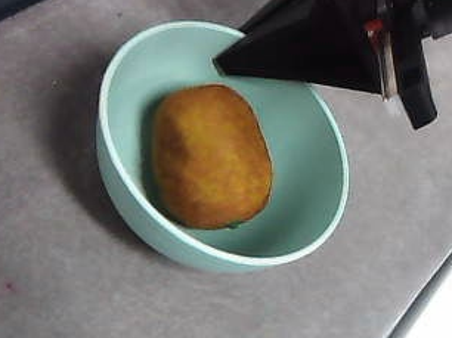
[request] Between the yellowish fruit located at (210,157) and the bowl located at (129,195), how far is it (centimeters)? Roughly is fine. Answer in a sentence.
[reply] My estimate is 5 cm.
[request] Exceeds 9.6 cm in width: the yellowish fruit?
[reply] no
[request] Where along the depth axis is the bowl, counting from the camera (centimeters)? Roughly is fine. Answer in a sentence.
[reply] The camera is 27 cm from the bowl.
